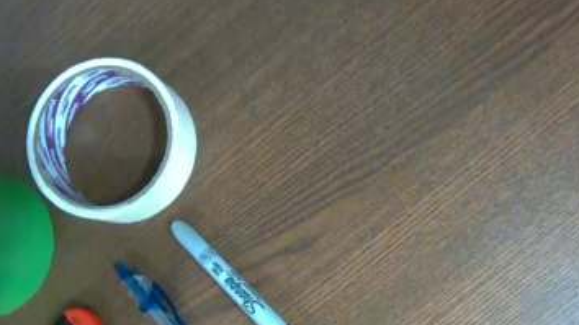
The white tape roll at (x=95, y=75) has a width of 3.7 in.
